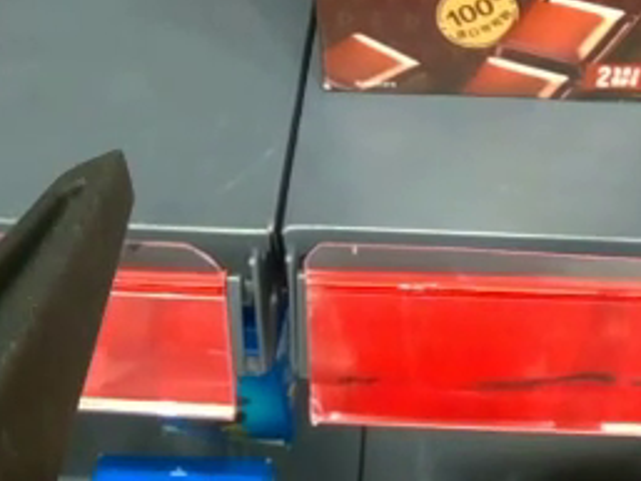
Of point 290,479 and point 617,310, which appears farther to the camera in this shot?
point 290,479

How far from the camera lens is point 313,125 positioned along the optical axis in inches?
8.45

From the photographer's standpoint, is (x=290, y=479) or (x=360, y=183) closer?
(x=360, y=183)

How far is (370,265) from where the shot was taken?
0.190 m

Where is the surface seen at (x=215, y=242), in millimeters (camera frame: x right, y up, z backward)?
(-24, -1, -196)

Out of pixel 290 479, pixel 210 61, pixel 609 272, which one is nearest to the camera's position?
pixel 609 272

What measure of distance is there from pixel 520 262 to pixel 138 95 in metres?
0.113

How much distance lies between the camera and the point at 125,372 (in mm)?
215

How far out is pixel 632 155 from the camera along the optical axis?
0.200m

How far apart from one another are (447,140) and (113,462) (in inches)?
13.49

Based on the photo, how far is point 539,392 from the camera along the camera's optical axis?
0.200 metres

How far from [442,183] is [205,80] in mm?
75

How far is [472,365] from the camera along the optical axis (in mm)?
197

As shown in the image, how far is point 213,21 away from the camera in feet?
0.798

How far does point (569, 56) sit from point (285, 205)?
82mm

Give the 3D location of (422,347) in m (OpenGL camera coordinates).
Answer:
(0.025, -0.026, -0.196)

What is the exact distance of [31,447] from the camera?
0.089m
